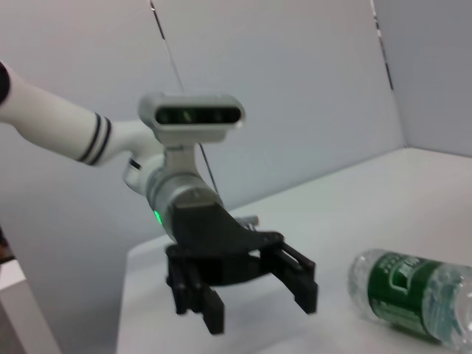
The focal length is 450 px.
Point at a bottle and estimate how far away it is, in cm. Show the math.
Pixel: (422, 295)
Endpoints: (406, 328), (420, 258)
Size in pixels = √((420 − 406)² + (328 − 258)²) = 71 px
Actual size ≈ 5.7 cm
Depth = focal length × actual size ÷ size in pixels = 450 × 5.7 ÷ 71 = 36.1 cm
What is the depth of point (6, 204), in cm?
79.7
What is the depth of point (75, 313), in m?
0.866
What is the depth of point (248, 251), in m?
0.331
